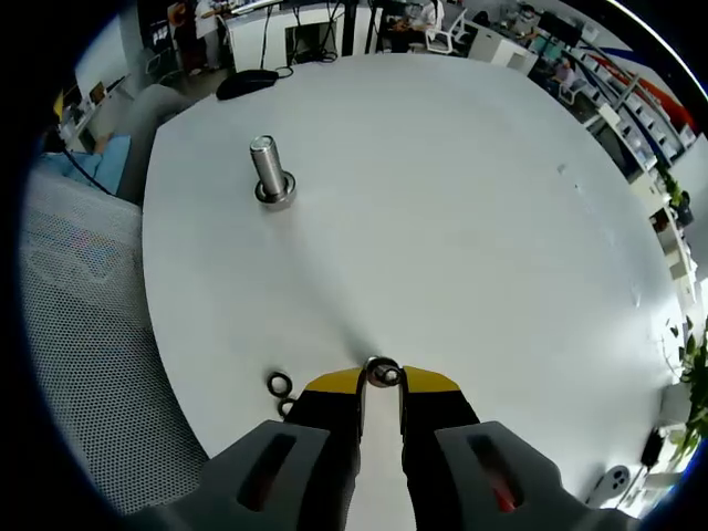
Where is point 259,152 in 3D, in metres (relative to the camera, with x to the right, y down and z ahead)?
(-0.075, -0.077, 0.132)

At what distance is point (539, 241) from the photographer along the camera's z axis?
210 millimetres

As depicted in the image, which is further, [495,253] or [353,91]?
[353,91]

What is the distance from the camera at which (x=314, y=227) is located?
0.608 ft

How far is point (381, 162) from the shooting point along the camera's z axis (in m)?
0.220

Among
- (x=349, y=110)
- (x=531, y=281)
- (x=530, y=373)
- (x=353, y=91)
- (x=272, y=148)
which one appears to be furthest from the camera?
(x=353, y=91)

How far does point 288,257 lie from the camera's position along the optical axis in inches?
6.83

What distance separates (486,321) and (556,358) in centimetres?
10.2

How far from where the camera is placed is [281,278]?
167mm

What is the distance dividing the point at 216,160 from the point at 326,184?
0.475 ft

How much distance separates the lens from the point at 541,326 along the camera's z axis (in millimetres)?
174

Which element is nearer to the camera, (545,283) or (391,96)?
(545,283)

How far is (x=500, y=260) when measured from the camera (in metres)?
0.194

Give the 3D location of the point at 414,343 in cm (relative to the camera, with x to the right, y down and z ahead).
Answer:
(3.1, 5.5, 16.0)

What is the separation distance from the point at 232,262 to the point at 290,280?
0.177 feet

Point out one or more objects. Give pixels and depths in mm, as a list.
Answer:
- short silver threaded stud (266, 167): 146 mm
- small silver metal washer (382, 374): 118 mm
- large round white tabletop (466, 211): 209 mm

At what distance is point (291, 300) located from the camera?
0.162 metres

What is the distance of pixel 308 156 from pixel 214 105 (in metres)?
0.255
